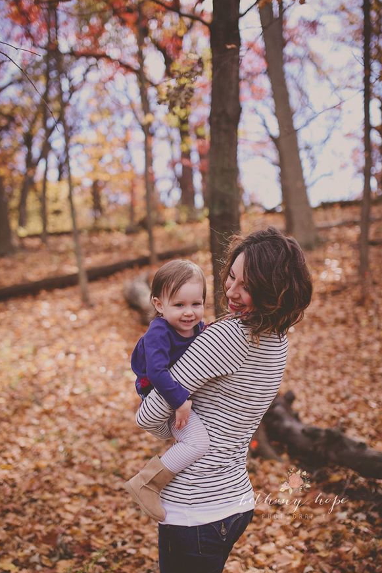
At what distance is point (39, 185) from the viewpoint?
27.0m

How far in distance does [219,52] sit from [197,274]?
2574mm

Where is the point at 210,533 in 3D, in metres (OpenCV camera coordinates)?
(0.08, 1.06, 1.87)

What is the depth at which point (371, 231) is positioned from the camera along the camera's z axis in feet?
44.4

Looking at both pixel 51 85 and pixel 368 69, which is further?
pixel 51 85

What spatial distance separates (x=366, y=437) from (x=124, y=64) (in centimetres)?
627

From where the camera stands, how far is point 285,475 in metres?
4.63

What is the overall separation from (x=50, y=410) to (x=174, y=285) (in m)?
5.22

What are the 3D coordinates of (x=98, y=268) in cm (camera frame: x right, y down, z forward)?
(-272, -54, 1291)

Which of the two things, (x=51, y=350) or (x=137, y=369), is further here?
(x=51, y=350)

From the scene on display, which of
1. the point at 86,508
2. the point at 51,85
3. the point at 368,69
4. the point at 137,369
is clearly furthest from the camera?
the point at 51,85

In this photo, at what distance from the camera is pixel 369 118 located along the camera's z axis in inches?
349

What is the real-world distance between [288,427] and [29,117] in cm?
2006

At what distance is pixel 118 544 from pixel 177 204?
18.9 meters

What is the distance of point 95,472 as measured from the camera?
511 cm

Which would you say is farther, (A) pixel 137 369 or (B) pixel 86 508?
(B) pixel 86 508

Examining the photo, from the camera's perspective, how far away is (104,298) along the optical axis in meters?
11.1

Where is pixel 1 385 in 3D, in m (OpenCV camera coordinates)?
(-3.07, 1.61, 7.13)

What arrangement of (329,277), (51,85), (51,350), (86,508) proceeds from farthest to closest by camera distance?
(51,85)
(329,277)
(51,350)
(86,508)

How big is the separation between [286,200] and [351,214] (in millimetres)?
5023

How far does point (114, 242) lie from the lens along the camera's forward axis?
16.6 m

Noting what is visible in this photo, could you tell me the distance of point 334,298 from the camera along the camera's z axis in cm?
991

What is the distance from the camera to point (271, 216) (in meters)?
19.1
